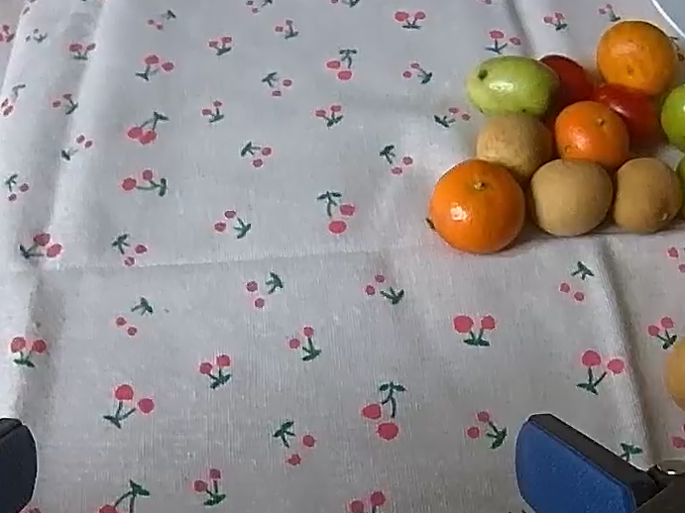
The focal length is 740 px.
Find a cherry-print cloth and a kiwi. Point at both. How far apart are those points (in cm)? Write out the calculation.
Cherry-print cloth: pixel (274, 399), depth ≈ 23.3 cm
Kiwi: pixel (571, 193), depth ≈ 24.0 cm
Offset across the image ≈ 12.2 cm
Depth offset = 24.0 − 23.3 = 0.7 cm
Distance = √(offset across the image² + depth offset²) = √(12.2² + 0.7²) = 12.2 cm
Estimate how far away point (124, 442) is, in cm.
23.0
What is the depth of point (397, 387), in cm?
23.1
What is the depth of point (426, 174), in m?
0.276
